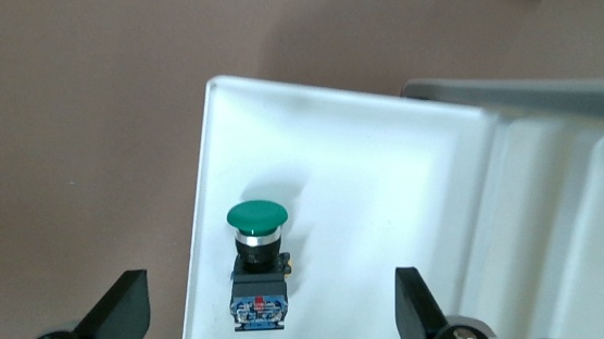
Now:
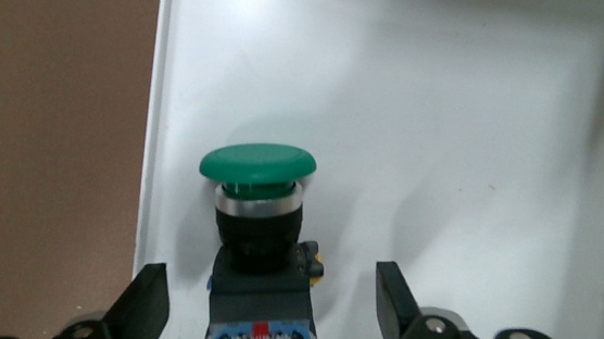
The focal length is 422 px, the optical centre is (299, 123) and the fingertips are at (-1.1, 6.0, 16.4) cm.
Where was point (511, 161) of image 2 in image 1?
[399, 210]
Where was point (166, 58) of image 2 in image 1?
[206, 153]
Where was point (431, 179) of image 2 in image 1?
[354, 218]
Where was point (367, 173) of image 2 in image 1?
[318, 216]
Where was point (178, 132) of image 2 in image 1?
[213, 193]
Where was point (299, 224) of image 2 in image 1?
[279, 246]
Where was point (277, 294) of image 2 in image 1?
[267, 282]
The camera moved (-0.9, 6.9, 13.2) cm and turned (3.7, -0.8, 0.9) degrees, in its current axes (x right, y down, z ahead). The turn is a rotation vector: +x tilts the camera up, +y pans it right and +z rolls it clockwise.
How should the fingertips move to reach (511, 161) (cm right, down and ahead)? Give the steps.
Same point in image 1: (399, 210)
Lens distortion: small
Without the rotation = (399, 210) rotated by (-3.7, 0.8, -0.9) degrees = (408, 238)
Disparity in x = 408 - 511 = -103 px
Pixels from centre = 408 - 299 = 109 px
Depth = (focal length × move right - pixels from centre × move ahead) / disparity = (422 × (-0.9) - 109 × 13.2) / (-103) = (-379.8 - 1438.8) / (-103) = -1818.6 / (-103) = 17.7 cm
Right of the camera = (x - centre x) × depth / focal length = (511 - 299) × 17.7 / 422 = 8.9 cm
Down from the camera = (y - centre y) × depth / focal length = (161 - 123) × 17.7 / 422 = 1.6 cm
Offset = (right, down, depth) - fingertips = (8.9, 1.6, 17.7) - (-1.1, 6.0, 16.4) = (10.0, -4.4, 1.3) cm
Between the fingers? no
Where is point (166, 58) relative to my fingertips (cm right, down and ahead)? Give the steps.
Same point in image 1: (206, 153)
Lens distortion: small
Without the rotation = (206, 153) rotated by (-3.7, 0.8, -0.9) degrees = (212, 182)
Disparity in y = 182 - 58 = 124 px
Pixels from centre = 182 - 123 = 59 px
Depth = (focal length × move down - pixels from centre × move ahead) / disparity = (422 × 6.9 - 59 × 13.2) / 124 = (2911.8 - 778.8) / 124 = 2133 / 124 = 17.2 cm
Right of the camera = (x - centre x) × depth / focal length = (166 - 299) × 17.2 / 422 = -5.4 cm
Down from the camera = (y - centre y) × depth / focal length = (58 - 123) × 17.2 / 422 = -2.6 cm
Offset = (right, down, depth) - fingertips = (-5.4, -2.6, 17.2) - (-1.1, 6.0, 16.4) = (-4.3, -8.6, 0.8) cm
Between the fingers? no
